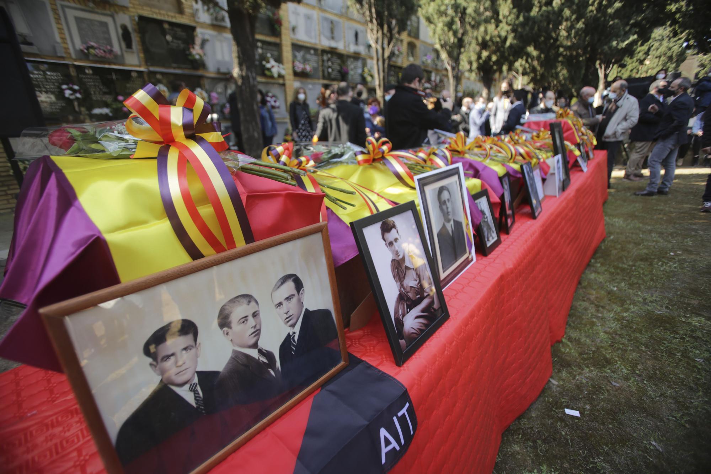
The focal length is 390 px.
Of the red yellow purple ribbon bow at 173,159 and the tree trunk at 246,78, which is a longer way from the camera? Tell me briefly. The tree trunk is the more distant one.
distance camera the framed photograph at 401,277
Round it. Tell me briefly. The camera is 87 cm from the framed photograph at 401,277.
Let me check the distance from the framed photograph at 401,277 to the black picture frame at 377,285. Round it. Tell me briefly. About 8 cm.
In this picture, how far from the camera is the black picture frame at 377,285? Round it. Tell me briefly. Maybe 81 cm.
